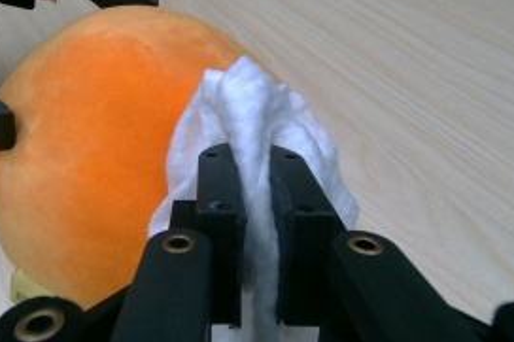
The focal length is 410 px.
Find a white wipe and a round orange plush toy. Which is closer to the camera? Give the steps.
White wipe: pixel (248, 114), depth ≈ 10.4 cm
Round orange plush toy: pixel (95, 93), depth ≈ 12.9 cm
Comparison: 10.4 < 12.9
Closer to the camera: white wipe
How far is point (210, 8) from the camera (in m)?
0.333
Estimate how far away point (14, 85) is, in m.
0.151
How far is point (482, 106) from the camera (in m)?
0.252
